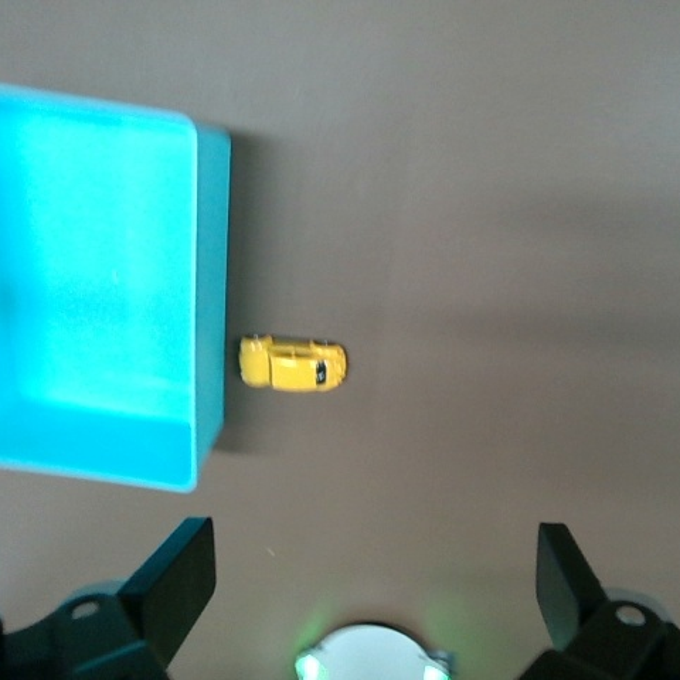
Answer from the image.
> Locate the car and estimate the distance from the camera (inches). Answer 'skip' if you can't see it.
<293, 363>, 20.9 inches
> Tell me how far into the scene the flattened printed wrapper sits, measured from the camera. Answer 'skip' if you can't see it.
skip
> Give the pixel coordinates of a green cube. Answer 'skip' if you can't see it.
skip
